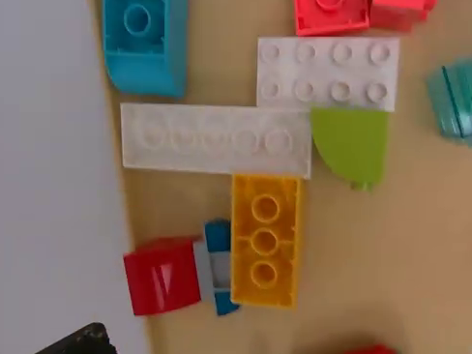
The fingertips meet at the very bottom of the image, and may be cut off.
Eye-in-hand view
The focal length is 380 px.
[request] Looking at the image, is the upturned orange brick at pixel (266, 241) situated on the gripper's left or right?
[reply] left
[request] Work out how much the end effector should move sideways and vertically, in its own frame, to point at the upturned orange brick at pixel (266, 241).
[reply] 1.2 cm to the left and 2.3 cm down
